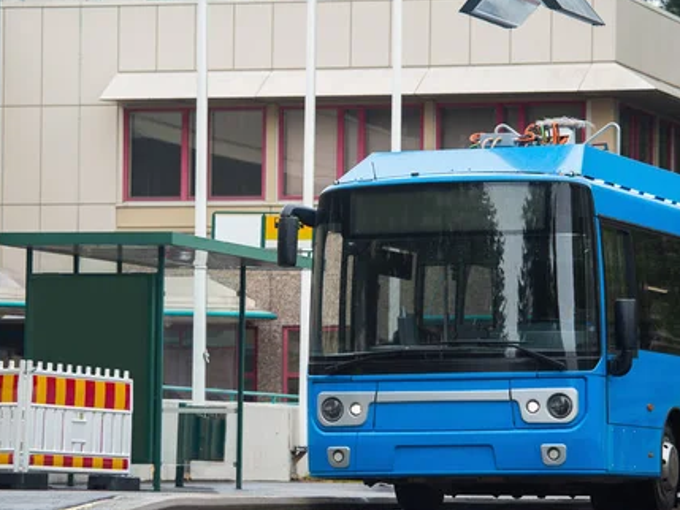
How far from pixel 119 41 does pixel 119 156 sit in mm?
2036

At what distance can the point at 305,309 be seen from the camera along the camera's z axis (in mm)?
35528

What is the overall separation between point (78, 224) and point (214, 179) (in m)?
2.57

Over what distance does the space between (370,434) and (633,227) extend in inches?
114

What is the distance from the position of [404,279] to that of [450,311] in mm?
493

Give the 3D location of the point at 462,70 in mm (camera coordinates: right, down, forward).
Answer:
(2090, -3162, 39740)

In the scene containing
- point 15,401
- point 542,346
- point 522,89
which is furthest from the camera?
point 522,89

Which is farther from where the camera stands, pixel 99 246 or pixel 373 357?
pixel 99 246

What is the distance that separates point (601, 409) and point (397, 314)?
181 centimetres

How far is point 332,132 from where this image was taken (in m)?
41.3

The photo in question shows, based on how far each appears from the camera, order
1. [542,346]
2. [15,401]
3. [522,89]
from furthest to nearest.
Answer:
[522,89] → [15,401] → [542,346]

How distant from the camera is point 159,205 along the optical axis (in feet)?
136

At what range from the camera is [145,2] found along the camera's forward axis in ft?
135

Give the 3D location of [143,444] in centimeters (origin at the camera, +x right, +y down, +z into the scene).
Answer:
(-193, 186, 2281)

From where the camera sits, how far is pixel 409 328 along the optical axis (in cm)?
1877

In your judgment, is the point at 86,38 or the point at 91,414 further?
the point at 86,38

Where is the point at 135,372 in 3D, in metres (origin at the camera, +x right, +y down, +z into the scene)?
(-2.01, 1.16, 22.78)

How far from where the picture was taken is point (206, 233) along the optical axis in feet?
129

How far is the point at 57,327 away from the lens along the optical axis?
75.1ft

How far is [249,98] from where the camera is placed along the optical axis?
4074 centimetres

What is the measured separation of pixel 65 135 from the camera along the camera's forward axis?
41519mm

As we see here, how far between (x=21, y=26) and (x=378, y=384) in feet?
78.4
